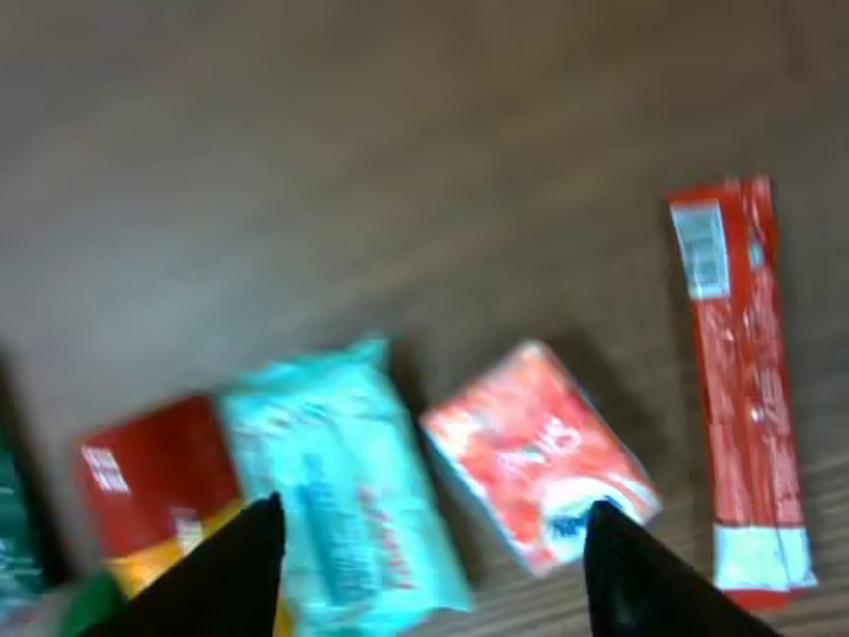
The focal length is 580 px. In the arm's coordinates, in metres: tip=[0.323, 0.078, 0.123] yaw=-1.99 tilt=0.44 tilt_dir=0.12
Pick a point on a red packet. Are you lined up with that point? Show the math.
Red packet: at (542, 450)
Where the gripper would land: (510, 398)
Gap right in the image ≈ 0.010 m
Gap up in the image ≈ -0.018 m
Image right, in the arm's axes = (cos(yaw), sin(yaw)) = (cos(-1.99), sin(-1.99)) = (-0.407, -0.913)
Image up, in the arm's axes = (-sin(yaw), cos(yaw)) = (0.913, -0.407)
Move = gap right × image right + gap up × image up = 0.010 × (-0.407, -0.913) + (-0.018) × (0.913, -0.407) = (-0.021, -0.002) m
Target = tip + move = (0.323, 0.078) + (-0.021, -0.002) = (0.302, 0.076) m
Length of the move = √((-0.021)² + (-0.002)²) = 0.021 m
Lined up (within 0.02 m)? 0.021 ≥ 0.02, so no
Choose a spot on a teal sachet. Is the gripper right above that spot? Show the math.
Teal sachet: at (344, 478)
Where the gripper would land: (510, 398)
Gap right in the image ≈ -0.065 m
Gap up in the image ≈ -0.036 m
Image right, in the arm's axes = (cos(yaw), sin(yaw)) = (cos(-1.99), sin(-1.99)) = (-0.407, -0.913)
Image up, in the arm's axes = (-sin(yaw), cos(yaw)) = (0.913, -0.407)
Move = gap right × image right + gap up × image up = -0.065 × (-0.407, -0.913) + (-0.036) × (0.913, -0.407) = (-0.006, 0.074) m
Target = tip + move = (0.323, 0.078) + (-0.006, 0.074) = (0.317, 0.152) m
Length of the move = √((-0.006)² + 0.074²) = 0.074 m
Lined up (within 0.02 m)? 0.074 ≥ 0.02, so no
